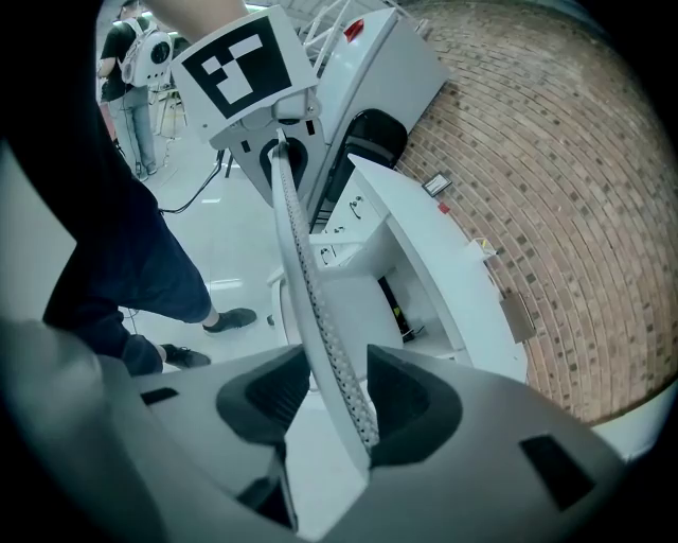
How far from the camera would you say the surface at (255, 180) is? approx. 15 cm
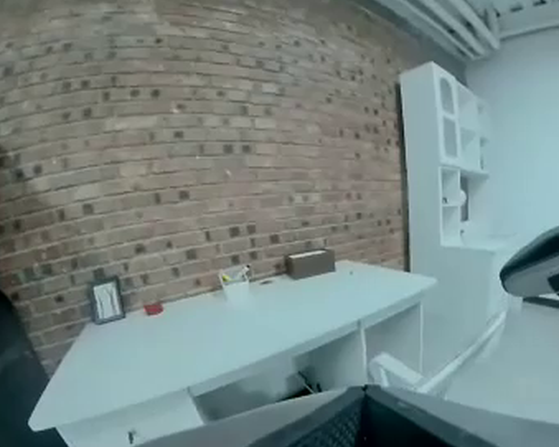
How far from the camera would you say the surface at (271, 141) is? approx. 116 cm
